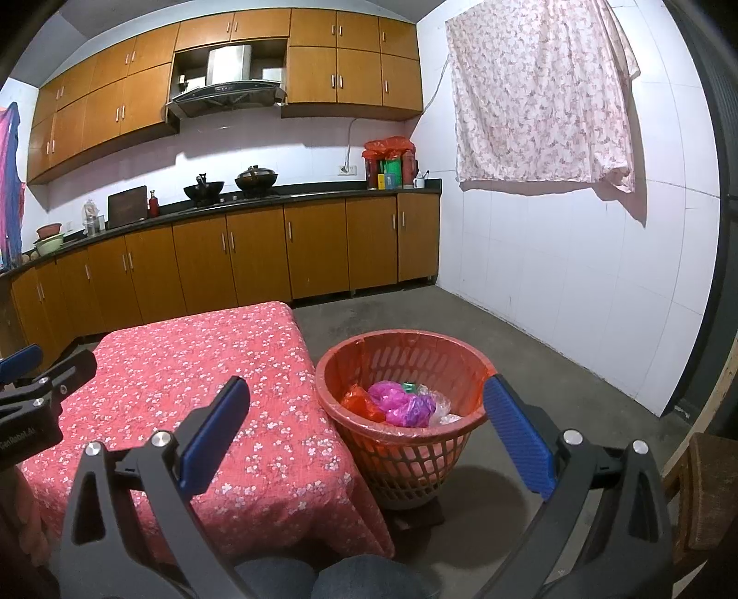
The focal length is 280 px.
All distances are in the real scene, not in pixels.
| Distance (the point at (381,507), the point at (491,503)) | 38.4 cm |
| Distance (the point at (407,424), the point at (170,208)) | 236.4 cm |
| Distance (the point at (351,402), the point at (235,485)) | 24.1 cm |
